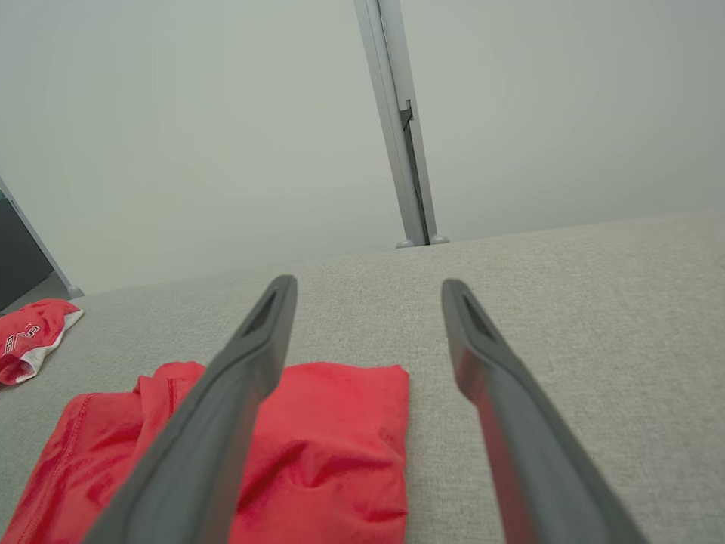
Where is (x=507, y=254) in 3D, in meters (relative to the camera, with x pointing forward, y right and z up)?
(0.373, 0.148, 0.019)

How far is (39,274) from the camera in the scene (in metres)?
1.972

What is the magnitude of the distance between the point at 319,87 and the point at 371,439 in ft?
2.002

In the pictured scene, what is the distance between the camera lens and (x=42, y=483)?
0.209 meters

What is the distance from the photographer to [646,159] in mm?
571

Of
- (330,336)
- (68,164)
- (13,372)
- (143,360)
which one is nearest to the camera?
(330,336)

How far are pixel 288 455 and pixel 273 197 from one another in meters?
0.660

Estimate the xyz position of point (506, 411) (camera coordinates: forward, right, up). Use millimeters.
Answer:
(69, 27, -26)

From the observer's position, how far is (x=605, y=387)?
0.207 metres

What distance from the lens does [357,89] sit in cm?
62.0

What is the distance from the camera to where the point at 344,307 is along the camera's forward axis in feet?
1.132

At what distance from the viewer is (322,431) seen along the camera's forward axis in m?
0.178

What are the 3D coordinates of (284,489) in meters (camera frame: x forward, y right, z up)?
(0.159, -0.034, -0.094)

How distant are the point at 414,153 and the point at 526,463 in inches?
25.55

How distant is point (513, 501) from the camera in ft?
0.199

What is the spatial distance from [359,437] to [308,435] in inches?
0.98

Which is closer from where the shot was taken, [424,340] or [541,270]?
[424,340]

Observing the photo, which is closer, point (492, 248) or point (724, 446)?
point (724, 446)

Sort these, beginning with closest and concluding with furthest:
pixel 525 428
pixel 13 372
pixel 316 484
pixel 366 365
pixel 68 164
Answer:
pixel 525 428
pixel 316 484
pixel 366 365
pixel 13 372
pixel 68 164

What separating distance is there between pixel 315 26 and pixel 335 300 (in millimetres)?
483

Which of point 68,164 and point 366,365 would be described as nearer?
point 366,365

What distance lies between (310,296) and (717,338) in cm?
32.3

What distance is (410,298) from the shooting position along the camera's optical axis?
330 millimetres
